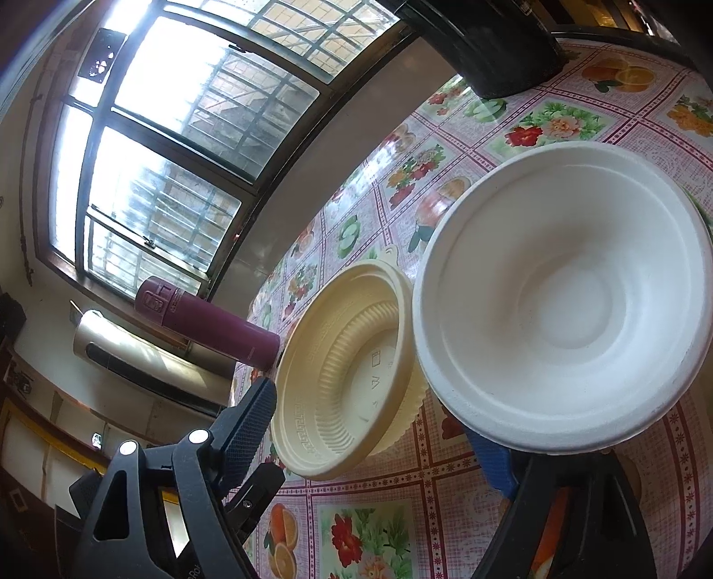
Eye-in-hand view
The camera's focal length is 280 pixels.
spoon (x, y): Can't see any spoon
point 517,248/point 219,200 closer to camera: Point 517,248
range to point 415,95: 845 millimetres
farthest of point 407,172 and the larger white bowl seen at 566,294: Point 407,172
